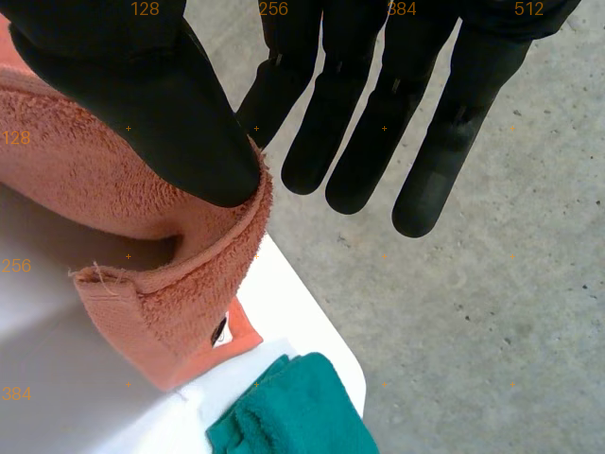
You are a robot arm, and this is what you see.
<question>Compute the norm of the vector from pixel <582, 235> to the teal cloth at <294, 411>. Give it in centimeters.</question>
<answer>50.6 cm.</answer>
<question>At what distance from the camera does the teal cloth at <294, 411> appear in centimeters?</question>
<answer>33.9 cm.</answer>
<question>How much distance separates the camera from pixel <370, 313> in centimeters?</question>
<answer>66.7 cm.</answer>
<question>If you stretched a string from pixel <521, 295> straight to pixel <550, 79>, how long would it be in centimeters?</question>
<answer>32.9 cm.</answer>
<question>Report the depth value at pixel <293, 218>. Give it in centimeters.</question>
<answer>67.3 cm.</answer>
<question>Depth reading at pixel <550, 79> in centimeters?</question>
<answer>53.0 cm.</answer>
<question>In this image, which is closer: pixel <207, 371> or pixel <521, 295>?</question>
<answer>Pixel <207, 371>.</answer>
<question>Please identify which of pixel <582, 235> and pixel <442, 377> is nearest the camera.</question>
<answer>Pixel <582, 235>.</answer>
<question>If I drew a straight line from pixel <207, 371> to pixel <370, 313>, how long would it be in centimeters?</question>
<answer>37.6 cm.</answer>
